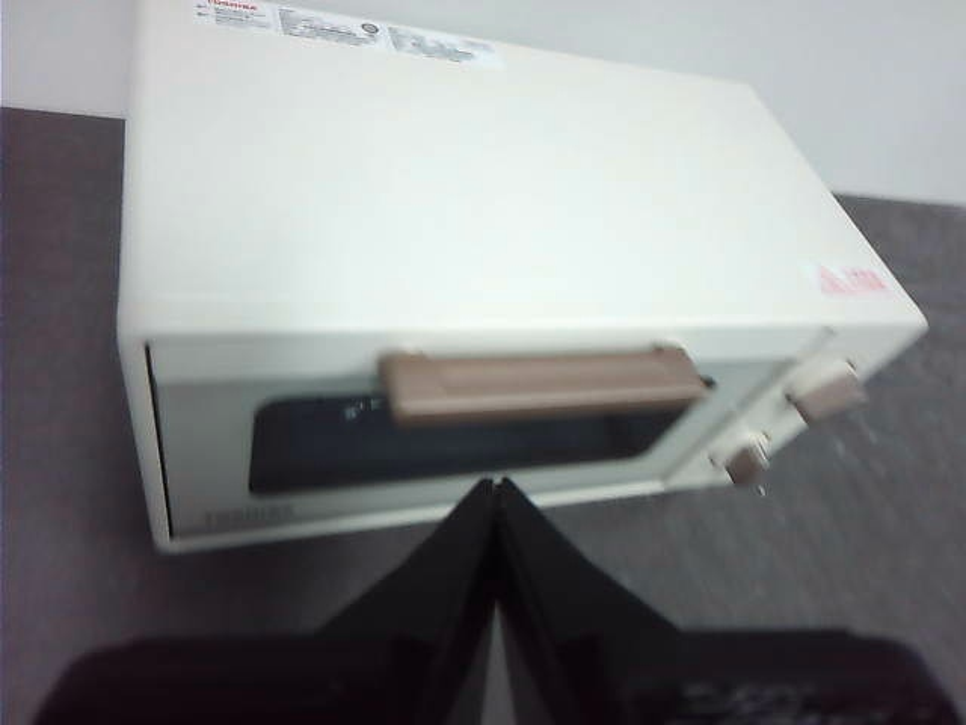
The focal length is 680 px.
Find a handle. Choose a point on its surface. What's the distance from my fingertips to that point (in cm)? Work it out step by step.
Where the fingertips would meet: pixel (499, 528), depth ≈ 12.3 cm
Handle: pixel (433, 391), depth ≈ 24.1 cm
Ahead = object depth − fingertip depth = 24.1 − 12.3 = 11.8 cm
Right of the fingertips ≈ -2.2 cm
Down from the fingertips ≈ -2.0 cm
Total distance = √(ahead² + right² + down²) = √(11.8² + (-2.2)² + (-2.0)²) = 12.2 cm
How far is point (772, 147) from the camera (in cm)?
40.7
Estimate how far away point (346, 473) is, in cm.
32.8
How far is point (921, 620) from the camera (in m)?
0.49
